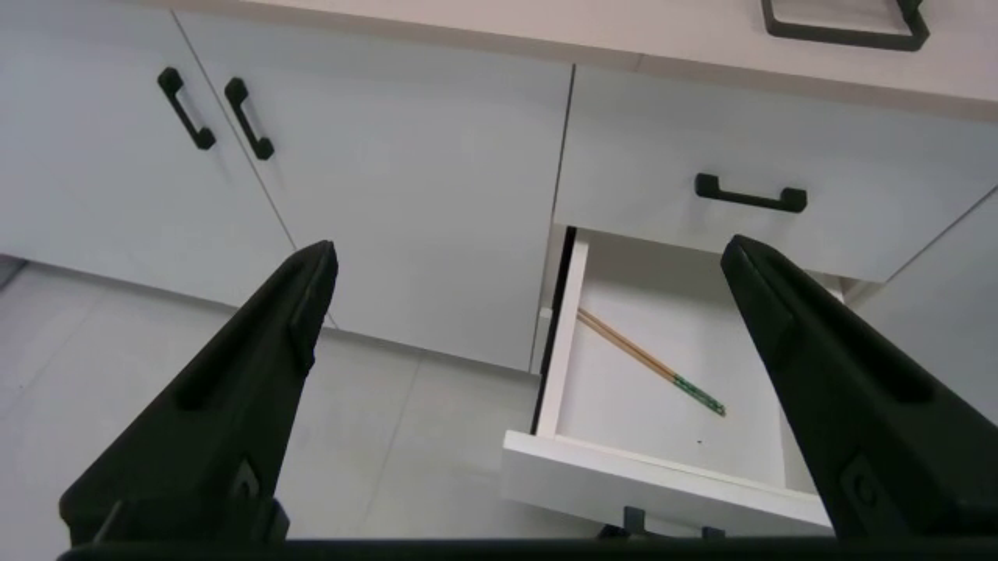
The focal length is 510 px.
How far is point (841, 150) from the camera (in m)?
0.445
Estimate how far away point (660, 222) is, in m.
0.565
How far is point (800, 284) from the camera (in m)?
0.107
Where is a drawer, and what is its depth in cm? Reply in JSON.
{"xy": [892, 169], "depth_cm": 44.9}
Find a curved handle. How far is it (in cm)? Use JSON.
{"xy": [237, 92], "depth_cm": 56.1}
